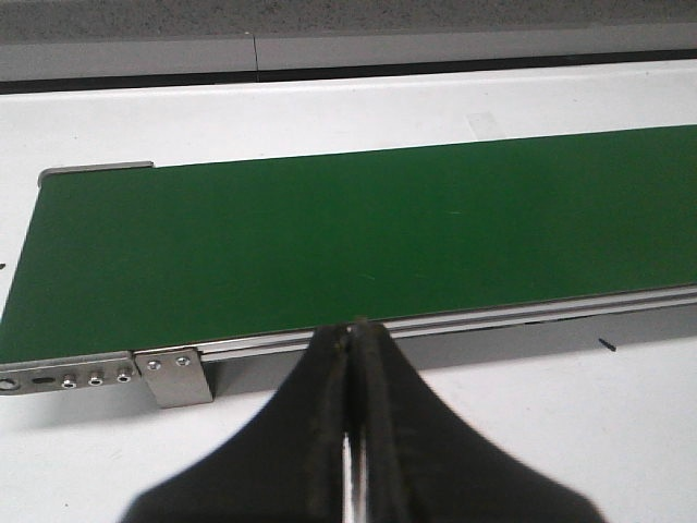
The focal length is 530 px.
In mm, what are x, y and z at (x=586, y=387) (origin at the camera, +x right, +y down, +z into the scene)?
(161, 102, 366)

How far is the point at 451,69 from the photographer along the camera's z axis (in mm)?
607

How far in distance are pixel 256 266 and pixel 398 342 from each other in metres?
0.12

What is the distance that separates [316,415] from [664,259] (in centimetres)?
34.4

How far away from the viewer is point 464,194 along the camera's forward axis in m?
0.39

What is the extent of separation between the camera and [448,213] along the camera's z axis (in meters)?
0.37

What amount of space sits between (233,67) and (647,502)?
517mm

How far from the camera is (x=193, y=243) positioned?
0.35m

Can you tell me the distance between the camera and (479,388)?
0.36 meters

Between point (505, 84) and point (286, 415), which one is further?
point (505, 84)

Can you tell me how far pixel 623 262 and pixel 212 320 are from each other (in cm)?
26.2

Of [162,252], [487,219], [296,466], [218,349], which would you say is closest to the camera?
[296,466]

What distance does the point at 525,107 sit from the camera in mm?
569

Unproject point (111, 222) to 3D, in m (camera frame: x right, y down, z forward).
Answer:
(-0.158, -0.010, 0.356)

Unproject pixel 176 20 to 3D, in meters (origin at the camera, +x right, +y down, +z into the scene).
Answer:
(-0.164, -0.207, 0.513)

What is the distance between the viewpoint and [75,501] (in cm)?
30.8

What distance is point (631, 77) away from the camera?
61.2 cm

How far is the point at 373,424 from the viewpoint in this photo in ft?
0.26

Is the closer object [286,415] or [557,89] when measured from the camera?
[286,415]

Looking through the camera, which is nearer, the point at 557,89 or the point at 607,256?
the point at 607,256

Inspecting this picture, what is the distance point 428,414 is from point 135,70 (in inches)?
22.34

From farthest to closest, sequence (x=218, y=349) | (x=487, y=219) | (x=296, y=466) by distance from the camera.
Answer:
(x=487, y=219)
(x=218, y=349)
(x=296, y=466)

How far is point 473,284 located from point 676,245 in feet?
0.48
